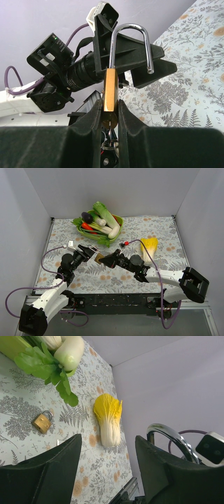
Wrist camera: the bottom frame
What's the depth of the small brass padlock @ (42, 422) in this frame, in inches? ~12.2 in
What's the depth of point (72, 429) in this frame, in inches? ~16.3 in
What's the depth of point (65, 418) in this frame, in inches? ~15.8 in
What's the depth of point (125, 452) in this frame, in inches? ~31.0 in
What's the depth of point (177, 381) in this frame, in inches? ~30.2 in
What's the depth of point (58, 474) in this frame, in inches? ~3.3 in
